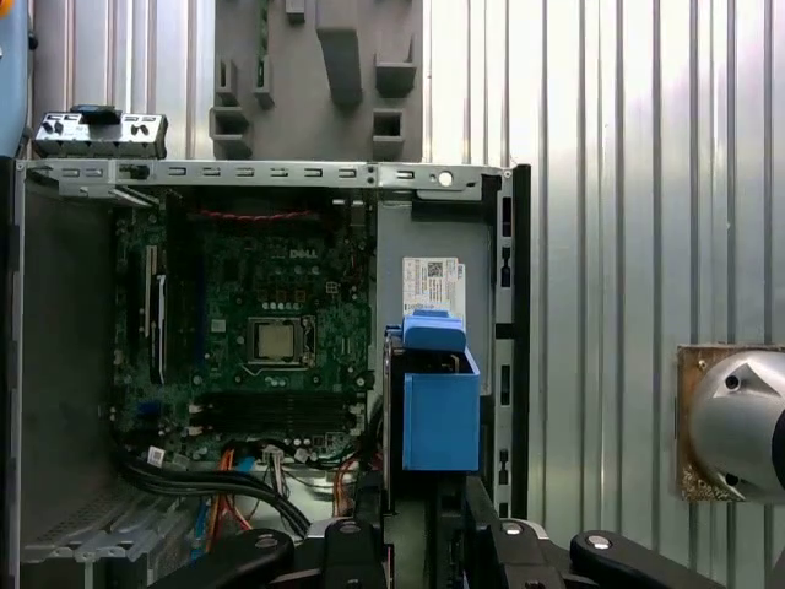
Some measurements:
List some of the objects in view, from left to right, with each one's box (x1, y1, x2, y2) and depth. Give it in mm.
- silver metal bracket: [28, 158, 502, 202], 318 mm
- green motherboard: [112, 199, 373, 460], 465 mm
- silver cylindrical device: [689, 351, 785, 502], 438 mm

